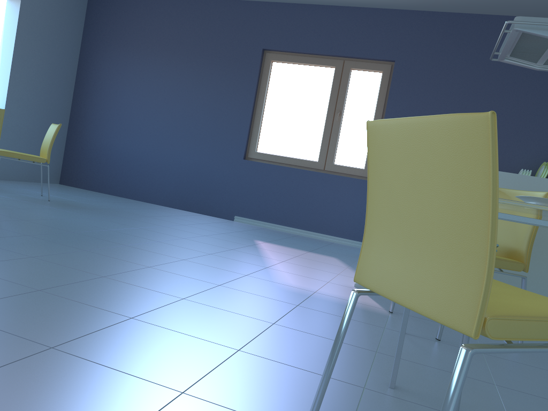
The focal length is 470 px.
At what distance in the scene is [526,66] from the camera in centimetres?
309

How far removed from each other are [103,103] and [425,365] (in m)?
5.42

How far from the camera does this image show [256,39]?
5.37 m

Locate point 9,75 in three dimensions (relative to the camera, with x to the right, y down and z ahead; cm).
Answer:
(-289, -142, 520)

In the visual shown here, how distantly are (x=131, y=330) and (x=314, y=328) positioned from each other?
0.70 m

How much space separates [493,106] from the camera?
15.1ft

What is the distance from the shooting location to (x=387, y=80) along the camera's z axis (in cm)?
496

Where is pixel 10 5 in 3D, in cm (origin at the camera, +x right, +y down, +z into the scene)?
(-288, -219, 520)

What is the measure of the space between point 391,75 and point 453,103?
0.70 meters

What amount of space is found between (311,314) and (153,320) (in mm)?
715

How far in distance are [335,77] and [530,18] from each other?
106 inches

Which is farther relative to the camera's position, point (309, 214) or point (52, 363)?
point (309, 214)

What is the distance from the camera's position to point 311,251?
4047mm

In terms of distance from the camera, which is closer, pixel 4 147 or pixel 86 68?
pixel 4 147

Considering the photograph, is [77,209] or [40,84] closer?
[77,209]

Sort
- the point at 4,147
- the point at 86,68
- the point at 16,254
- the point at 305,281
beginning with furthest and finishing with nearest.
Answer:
the point at 86,68, the point at 4,147, the point at 305,281, the point at 16,254

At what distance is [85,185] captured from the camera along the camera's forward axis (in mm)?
6057

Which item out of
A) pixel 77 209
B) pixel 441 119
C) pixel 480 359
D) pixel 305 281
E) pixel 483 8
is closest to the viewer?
pixel 441 119

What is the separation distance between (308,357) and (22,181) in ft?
17.1

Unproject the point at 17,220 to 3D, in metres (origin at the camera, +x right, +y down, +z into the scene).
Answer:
(-1.63, 0.09, 3.01)

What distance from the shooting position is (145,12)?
5805 mm

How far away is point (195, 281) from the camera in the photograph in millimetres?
2231

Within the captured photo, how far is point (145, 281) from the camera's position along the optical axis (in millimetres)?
2078
